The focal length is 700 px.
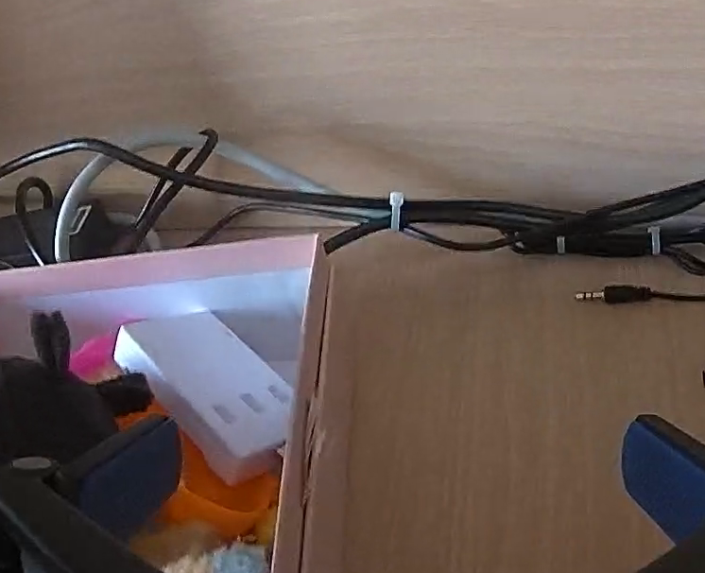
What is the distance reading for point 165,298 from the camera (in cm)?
29.7

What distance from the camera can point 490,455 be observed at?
0.854 feet

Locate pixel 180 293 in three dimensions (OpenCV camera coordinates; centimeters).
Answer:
(-7.3, 0.3, 29.5)

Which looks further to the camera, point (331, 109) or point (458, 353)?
point (331, 109)

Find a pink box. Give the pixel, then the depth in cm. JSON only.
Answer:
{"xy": [309, 334], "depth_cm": 23.0}

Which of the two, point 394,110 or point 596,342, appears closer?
point 596,342

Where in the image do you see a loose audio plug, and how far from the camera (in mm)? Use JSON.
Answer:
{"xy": [617, 294], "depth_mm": 309}

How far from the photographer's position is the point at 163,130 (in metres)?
0.36

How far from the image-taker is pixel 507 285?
336mm

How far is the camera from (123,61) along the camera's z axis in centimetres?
35.9

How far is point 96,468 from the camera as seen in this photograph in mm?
100

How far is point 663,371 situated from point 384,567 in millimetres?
141

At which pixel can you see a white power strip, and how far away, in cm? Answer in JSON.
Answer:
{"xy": [215, 386], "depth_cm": 25.9}

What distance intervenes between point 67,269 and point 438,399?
0.17 m

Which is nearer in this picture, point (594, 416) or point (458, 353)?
point (594, 416)

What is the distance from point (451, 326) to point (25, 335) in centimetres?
20.4

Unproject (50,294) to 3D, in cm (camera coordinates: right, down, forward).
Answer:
(-13.7, 0.5, 30.1)

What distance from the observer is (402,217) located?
1.088 ft

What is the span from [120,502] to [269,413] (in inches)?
6.08

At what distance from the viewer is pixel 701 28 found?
0.27 m
